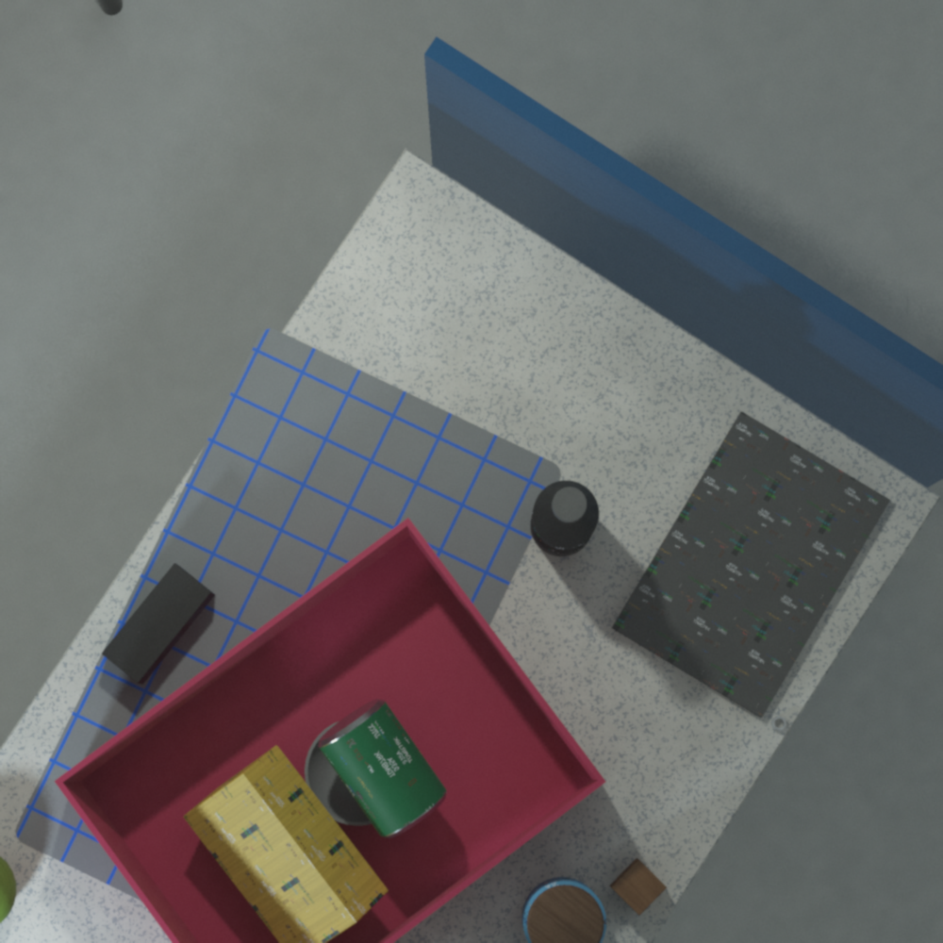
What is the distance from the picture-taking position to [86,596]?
11.267 feet

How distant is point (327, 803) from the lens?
2.626 m

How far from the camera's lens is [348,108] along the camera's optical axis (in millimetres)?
3495

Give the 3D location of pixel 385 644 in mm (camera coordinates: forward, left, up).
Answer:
(2659, 82, -165)

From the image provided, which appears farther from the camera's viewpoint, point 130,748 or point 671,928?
point 671,928

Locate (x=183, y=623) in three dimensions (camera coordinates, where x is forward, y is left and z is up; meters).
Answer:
(2.620, 0.270, -0.143)

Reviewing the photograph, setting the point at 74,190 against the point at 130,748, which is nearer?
the point at 130,748

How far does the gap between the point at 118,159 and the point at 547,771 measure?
119.5 centimetres

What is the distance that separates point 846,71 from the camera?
349.9 centimetres

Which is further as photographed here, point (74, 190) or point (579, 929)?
point (74, 190)

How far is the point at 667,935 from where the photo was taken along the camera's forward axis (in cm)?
339.2

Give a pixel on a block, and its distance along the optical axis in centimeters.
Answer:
[157,623], 262.0 centimeters

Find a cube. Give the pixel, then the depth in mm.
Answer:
(637,886), 2603 mm

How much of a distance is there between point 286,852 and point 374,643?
0.757 ft

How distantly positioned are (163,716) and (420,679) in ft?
0.803

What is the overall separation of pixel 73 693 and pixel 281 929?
305mm

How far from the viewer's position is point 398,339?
2692 millimetres

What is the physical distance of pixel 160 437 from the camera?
3.454m

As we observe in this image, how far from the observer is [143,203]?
3483 millimetres
